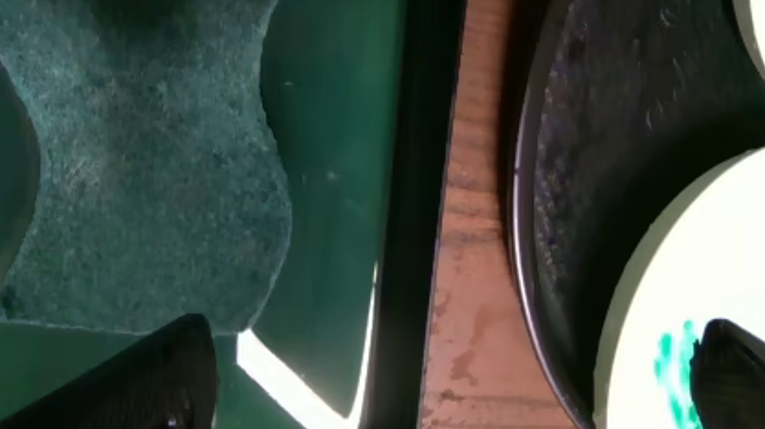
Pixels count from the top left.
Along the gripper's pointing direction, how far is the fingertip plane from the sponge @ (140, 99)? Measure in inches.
Approx. 2.5 in.

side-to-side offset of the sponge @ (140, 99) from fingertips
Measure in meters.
Close to 0.077 m left.

